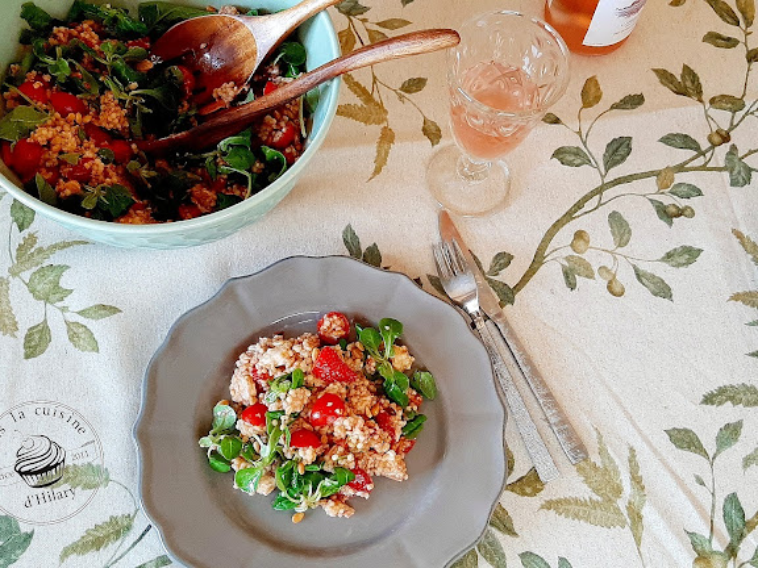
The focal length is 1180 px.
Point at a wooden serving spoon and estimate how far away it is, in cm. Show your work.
Position in the image: (300, 87)
Edge pixels: (145, 150), (450, 29)
Size in pixels = √((450 − 145)² + (150 − 29)²) = 328 px
Actual size ≈ 22.7 cm
Distance = focal length × actual size ÷ size in pixels = 1180 × 22.7 ÷ 328 = 81.7 cm
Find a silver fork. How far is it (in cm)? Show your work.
Position in the image: (470, 303)
Edge pixels: (441, 245), (552, 479)
Size in pixels = √((552 − 441)² + (479 − 245)²) = 259 px
Actual size ≈ 19.2 cm
Distance = focal length × actual size ÷ size in pixels = 1180 × 19.2 ÷ 259 = 87.5 cm
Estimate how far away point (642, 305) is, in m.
0.893
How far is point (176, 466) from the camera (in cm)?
80.2
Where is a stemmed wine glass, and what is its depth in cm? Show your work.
Position in the image: (494, 105)
Edge pixels: (454, 211), (528, 16)
Size in pixels = √((528 − 454)² + (211 − 16)²) = 209 px
Actual size ≈ 15.7 cm
Distance = focal length × actual size ÷ size in pixels = 1180 × 15.7 ÷ 209 = 88.6 cm
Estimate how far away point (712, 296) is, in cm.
89.7
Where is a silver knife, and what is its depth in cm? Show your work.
Position in the image: (519, 351)
Edge pixels: (440, 212), (579, 459)
Size in pixels = √((579 − 440)² + (459 − 212)²) = 283 px
Actual size ≈ 20.7 cm
Distance = focal length × actual size ÷ size in pixels = 1180 × 20.7 ÷ 283 = 86.3 cm
